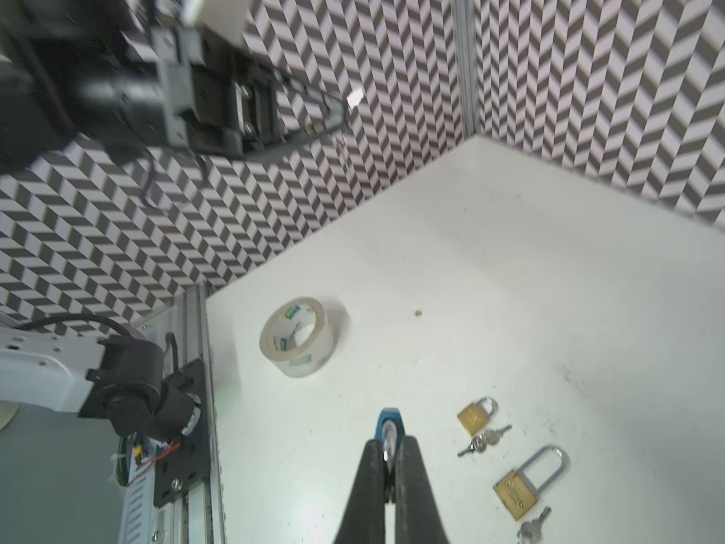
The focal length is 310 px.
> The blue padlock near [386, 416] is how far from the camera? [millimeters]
From the viewpoint of this photo, the blue padlock near [386, 416] is 102 mm away.
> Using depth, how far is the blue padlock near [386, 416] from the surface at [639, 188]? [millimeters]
The real-world distance between the blue padlock near [386, 416] and the surface at [639, 188] is approximately 593 mm.
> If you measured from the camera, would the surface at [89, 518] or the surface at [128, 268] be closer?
Of the surface at [89, 518] and the surface at [128, 268], the one in front from the camera's view is the surface at [89, 518].
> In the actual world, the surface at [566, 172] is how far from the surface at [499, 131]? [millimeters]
The actual distance between the surface at [566, 172] and the surface at [499, 131] is close to 216 mm.
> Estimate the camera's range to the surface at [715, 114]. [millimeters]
The surface at [715, 114] has a depth from the camera of 349 mm.
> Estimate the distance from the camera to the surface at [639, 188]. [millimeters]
The camera sees the surface at [639, 188] at a depth of 464 mm.
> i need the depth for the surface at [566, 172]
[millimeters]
The surface at [566, 172] appears at a camera distance of 535 mm.
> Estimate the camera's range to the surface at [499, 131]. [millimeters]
Along the camera's viewing axis, the surface at [499, 131] is 696 mm out.
